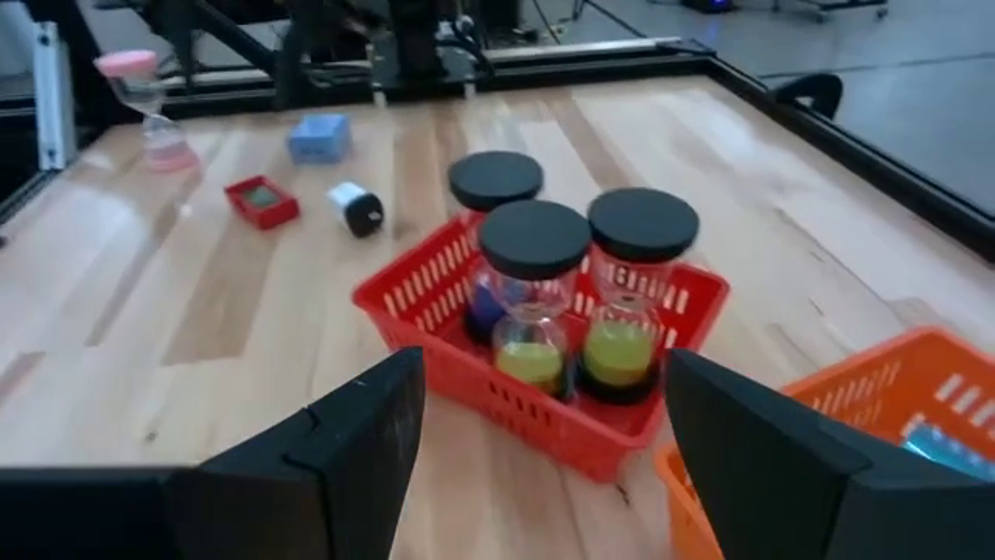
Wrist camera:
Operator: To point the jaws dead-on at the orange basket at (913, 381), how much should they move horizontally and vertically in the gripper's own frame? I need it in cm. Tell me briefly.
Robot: Shift 17.4 cm right and 6.4 cm down.
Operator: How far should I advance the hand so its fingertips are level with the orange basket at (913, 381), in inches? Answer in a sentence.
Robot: Counting only the direction the gripper points, the orange basket at (913, 381) is ahead of the jaw tips by 3.8 in.
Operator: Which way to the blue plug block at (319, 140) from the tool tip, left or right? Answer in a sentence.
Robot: To reach the blue plug block at (319, 140), the hand has to go left.
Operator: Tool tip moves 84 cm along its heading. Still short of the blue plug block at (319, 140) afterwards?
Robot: Nope
